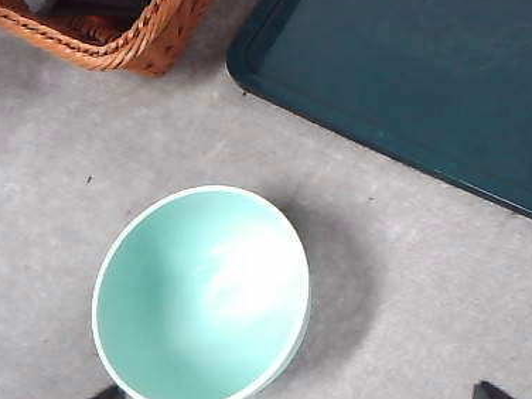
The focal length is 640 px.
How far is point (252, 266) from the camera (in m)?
0.383
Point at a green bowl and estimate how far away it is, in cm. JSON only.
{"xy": [204, 300], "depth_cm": 38.7}
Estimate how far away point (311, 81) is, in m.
0.410
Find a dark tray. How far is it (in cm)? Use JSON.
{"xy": [486, 55], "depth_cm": 38.0}
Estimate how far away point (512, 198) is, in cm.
34.5
